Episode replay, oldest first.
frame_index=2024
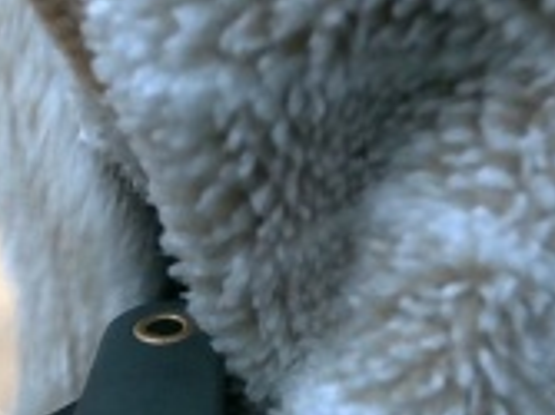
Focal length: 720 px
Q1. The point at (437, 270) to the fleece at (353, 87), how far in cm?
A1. roughly 1.7 centimeters

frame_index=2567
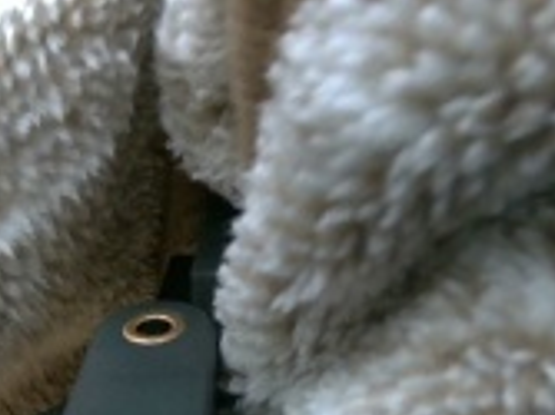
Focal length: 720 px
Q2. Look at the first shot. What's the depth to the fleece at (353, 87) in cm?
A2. roughly 6.1 centimeters

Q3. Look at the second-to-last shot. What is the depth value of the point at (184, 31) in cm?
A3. roughly 5.9 centimeters

